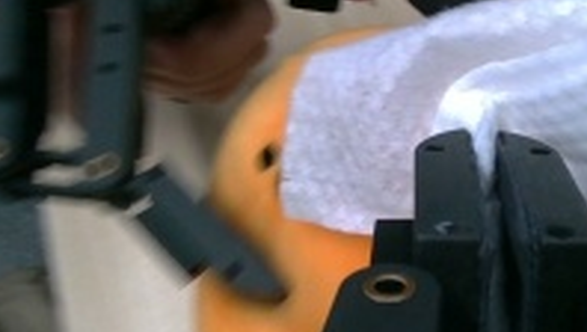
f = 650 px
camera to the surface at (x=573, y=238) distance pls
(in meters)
around 0.068 meters

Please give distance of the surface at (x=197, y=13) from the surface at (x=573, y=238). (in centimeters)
around 14.4 centimeters

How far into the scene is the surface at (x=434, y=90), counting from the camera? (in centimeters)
around 11.4 centimeters

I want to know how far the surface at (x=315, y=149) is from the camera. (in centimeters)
around 12.0 centimeters

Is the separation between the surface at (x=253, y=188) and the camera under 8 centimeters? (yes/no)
no

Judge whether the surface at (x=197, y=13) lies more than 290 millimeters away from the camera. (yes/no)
no

